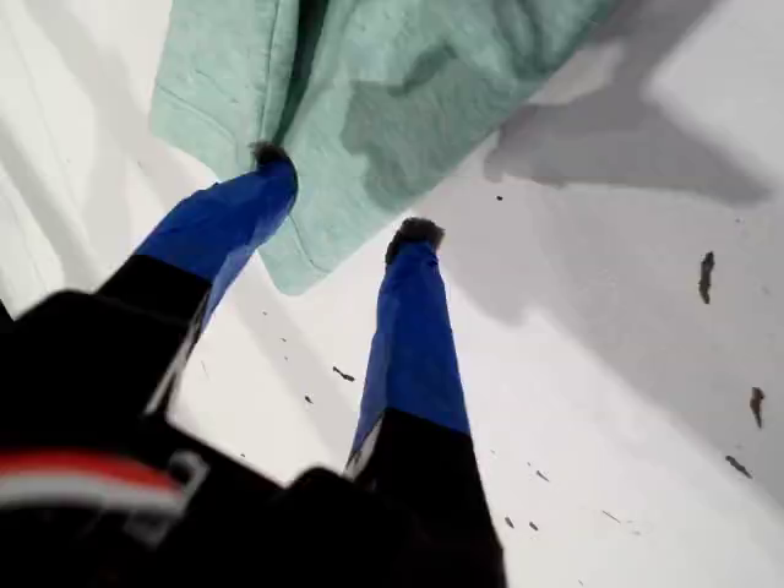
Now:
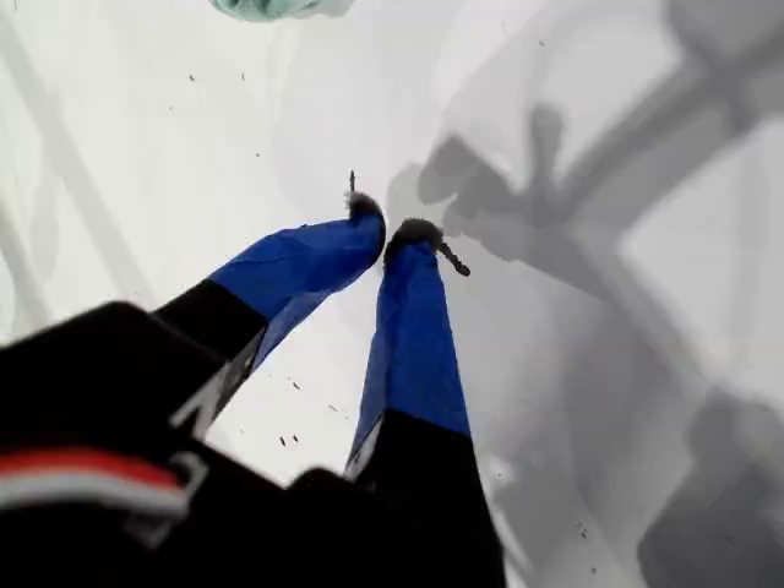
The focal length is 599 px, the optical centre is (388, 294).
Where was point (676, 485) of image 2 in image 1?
out of view
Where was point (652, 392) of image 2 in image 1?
out of view
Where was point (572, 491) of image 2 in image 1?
out of view
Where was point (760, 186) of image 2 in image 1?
out of view
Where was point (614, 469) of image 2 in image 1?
out of view
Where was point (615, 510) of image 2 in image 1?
out of view
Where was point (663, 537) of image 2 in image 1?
out of view
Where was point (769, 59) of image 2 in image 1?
out of view
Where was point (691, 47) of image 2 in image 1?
out of view
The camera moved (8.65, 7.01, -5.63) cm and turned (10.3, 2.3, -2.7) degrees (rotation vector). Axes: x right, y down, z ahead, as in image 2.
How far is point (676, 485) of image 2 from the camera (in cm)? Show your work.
Match in image 1: out of view, so can't triangulate
Depth by eye ≈ 14.8 cm
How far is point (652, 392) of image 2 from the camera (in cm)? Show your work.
Match in image 1: out of view, so can't triangulate
Depth by eye ≈ 14.1 cm
